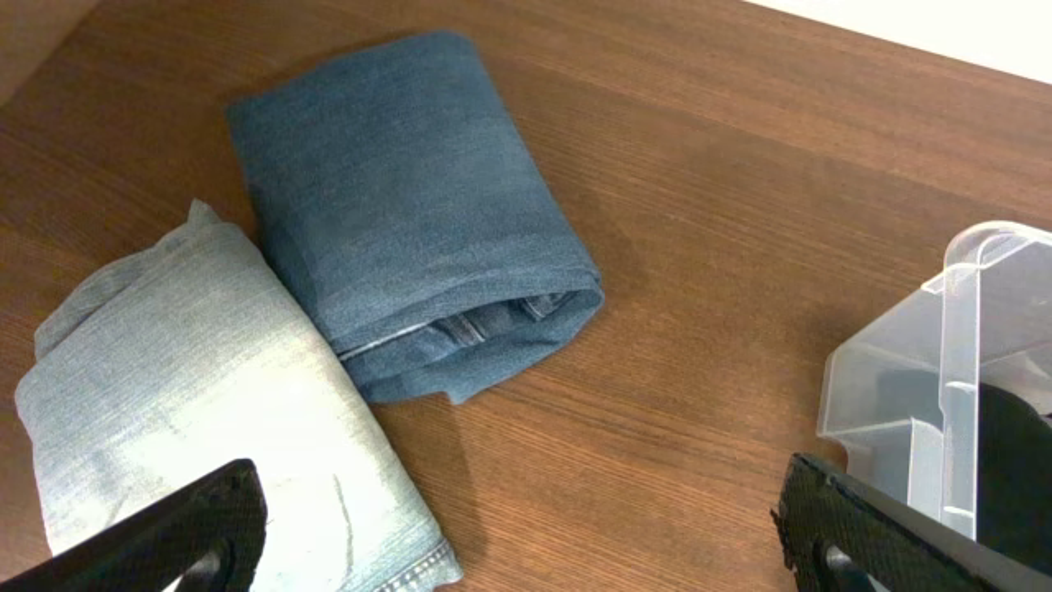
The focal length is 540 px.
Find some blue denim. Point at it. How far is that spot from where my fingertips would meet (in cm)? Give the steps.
Where the fingertips would meet: pixel (522, 486), depth ≈ 9.5 cm
Blue denim: pixel (424, 252), depth ≈ 31.6 cm
Forward = object depth - fingertip depth = 31.6 - 9.5 = 22.1 cm
Right of the fingertips ≈ -6.0 cm
Down from the fingertips ≈ -6.0 cm
Distance = √(forward² + right² + down²) = √(22.1² + (-6.0)² + (-6.0)²) = 23.7 cm
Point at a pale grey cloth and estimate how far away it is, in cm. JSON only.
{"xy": [188, 379], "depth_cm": 28.8}
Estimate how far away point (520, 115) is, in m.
0.43
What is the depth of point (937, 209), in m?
0.41
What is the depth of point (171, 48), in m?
0.45
